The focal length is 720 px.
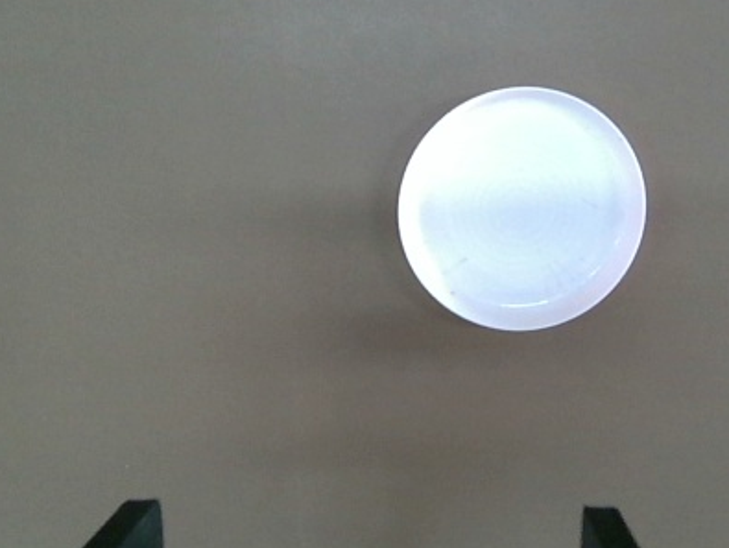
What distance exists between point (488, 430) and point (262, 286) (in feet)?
0.721

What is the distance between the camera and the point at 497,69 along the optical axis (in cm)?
51.7

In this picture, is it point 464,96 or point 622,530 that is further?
point 464,96

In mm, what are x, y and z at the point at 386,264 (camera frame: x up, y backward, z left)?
(7, -563, -18)

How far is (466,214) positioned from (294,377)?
0.195m

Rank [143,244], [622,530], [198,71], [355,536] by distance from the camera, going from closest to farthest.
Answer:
[622,530]
[198,71]
[143,244]
[355,536]

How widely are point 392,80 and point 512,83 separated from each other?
8.9cm

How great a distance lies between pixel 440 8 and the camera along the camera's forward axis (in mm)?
510

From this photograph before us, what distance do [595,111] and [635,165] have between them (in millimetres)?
50

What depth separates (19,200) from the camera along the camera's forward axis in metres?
0.578

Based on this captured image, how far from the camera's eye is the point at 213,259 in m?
0.576

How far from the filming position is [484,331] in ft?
1.869

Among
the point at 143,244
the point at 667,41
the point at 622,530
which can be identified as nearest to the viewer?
the point at 622,530

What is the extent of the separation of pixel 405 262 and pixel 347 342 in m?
0.081

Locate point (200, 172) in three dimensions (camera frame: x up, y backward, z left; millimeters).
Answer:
(78, -558, 125)

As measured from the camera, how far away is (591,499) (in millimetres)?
596

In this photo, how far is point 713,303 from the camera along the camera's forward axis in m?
0.545

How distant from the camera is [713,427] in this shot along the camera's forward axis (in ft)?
1.872

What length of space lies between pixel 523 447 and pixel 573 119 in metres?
0.272

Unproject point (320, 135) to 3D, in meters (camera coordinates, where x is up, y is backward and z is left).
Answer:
(0.105, -0.542, 0.032)

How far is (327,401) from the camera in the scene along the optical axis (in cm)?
59.7

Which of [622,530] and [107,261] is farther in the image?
[107,261]

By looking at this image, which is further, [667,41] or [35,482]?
[35,482]
